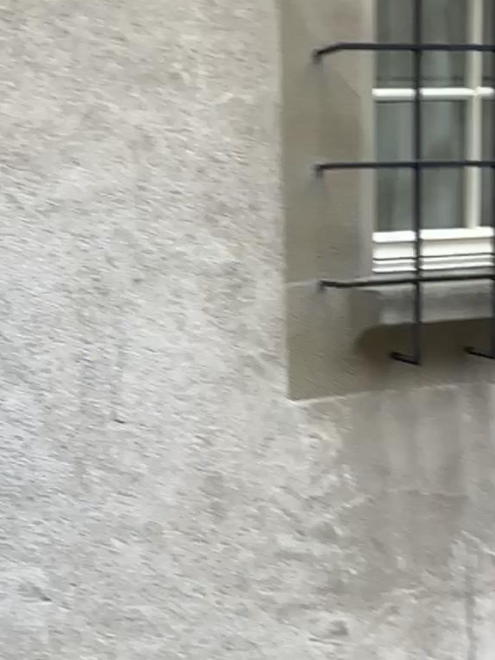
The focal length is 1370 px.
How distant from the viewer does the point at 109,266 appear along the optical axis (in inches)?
85.8

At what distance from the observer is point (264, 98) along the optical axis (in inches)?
88.6

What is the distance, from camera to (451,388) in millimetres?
2468

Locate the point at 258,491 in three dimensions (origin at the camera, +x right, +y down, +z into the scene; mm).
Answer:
(18, 276, 2328)

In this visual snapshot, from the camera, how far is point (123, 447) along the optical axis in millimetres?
2218

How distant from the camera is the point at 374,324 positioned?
237 cm

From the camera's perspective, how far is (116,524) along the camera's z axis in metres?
2.23

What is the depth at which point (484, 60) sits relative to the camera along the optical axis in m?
2.56

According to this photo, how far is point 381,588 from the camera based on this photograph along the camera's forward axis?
8.05 feet

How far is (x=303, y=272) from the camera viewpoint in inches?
91.4
